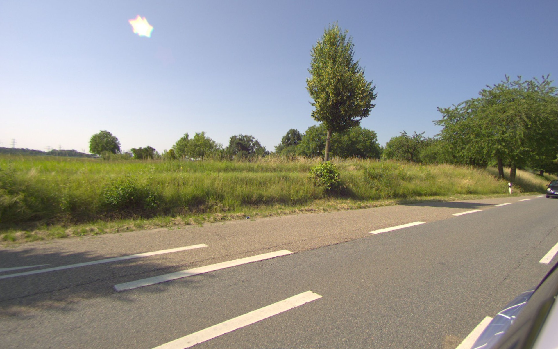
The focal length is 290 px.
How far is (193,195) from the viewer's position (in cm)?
1067

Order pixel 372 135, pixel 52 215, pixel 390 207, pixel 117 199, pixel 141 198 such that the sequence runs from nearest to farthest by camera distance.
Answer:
pixel 52 215
pixel 117 199
pixel 141 198
pixel 390 207
pixel 372 135

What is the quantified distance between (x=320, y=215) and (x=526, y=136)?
3083 cm

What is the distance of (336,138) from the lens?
6651 cm

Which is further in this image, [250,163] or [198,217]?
[250,163]

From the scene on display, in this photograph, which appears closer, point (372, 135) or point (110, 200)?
point (110, 200)

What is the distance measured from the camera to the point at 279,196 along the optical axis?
12.8 meters

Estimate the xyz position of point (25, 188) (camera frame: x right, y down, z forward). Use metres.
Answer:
(-7.08, 0.46, 8.18)

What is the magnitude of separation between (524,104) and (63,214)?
3464 cm

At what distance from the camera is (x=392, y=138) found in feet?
221

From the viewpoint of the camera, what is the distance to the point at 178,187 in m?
11.0

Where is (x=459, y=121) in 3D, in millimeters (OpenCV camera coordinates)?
(20809, -5434, 32610)

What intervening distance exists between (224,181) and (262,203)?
1.80 meters

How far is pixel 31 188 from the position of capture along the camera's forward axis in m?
8.28

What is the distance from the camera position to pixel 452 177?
25.2 metres

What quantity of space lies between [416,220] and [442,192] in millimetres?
13496

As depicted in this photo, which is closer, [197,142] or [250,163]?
[250,163]

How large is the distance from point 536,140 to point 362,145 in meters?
48.7

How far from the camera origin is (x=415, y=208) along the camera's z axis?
13041 millimetres

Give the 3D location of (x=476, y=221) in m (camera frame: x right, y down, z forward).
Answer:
(6.72, 1.61, 9.64)

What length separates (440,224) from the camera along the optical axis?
28.8 feet

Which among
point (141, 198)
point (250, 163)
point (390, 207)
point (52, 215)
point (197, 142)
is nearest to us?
point (52, 215)

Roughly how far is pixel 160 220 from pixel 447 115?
36.6m
